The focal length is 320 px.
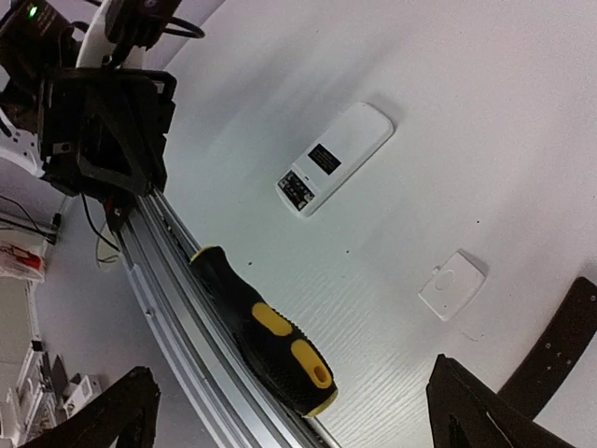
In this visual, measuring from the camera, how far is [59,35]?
17.3cm

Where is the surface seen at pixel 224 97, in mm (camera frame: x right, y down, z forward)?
(-103, -193, 456)

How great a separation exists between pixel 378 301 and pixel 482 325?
0.093 metres

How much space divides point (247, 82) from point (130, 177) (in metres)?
0.334

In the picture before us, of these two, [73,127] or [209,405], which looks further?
[209,405]

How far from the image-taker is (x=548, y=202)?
0.209 m

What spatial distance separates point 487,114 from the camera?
10.05 inches

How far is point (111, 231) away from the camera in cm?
49.4

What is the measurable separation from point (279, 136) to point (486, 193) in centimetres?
24.0

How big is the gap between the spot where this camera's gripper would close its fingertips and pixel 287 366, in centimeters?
1.5

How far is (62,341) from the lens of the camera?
1.705 feet

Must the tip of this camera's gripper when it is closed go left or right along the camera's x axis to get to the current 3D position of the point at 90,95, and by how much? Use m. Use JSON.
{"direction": "left", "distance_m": 0.119}

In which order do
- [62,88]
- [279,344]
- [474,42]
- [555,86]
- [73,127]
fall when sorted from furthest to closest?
[474,42] → [555,86] → [73,127] → [62,88] → [279,344]

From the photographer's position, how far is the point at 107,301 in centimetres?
45.5

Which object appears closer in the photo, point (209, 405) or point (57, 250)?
point (209, 405)

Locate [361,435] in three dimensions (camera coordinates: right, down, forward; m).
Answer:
(0.061, 0.185, 0.235)

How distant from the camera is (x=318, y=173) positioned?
31.1cm

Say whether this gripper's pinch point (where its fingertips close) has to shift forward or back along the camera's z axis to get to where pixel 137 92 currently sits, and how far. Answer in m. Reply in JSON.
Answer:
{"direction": "forward", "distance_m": 0.080}

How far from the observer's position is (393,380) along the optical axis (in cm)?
23.8

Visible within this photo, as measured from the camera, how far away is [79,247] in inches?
22.10

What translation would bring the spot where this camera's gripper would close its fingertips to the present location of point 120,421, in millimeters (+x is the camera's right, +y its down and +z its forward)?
(-47, 3, -24)

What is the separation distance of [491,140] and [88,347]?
2.135ft

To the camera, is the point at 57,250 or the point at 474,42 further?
the point at 57,250

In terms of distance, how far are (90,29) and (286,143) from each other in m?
0.250

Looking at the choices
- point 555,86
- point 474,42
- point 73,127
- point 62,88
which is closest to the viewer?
point 62,88

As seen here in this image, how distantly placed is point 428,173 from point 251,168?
20.7 cm

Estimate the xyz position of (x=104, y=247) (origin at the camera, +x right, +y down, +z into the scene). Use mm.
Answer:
(-329, 41, 499)
